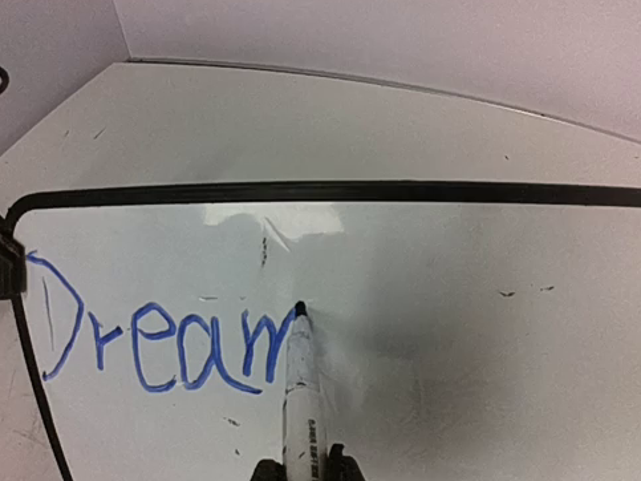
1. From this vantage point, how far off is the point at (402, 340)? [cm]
It's roughly 14.2 cm from the lens.
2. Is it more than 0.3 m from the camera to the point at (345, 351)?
No.
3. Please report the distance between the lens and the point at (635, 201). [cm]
Approximately 12.1 cm.
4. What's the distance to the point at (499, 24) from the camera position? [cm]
47.6 cm from the camera.
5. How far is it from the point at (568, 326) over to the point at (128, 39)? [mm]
I get 849 mm.
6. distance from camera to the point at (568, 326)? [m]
The point at (568, 326) sits about 0.135 m away.
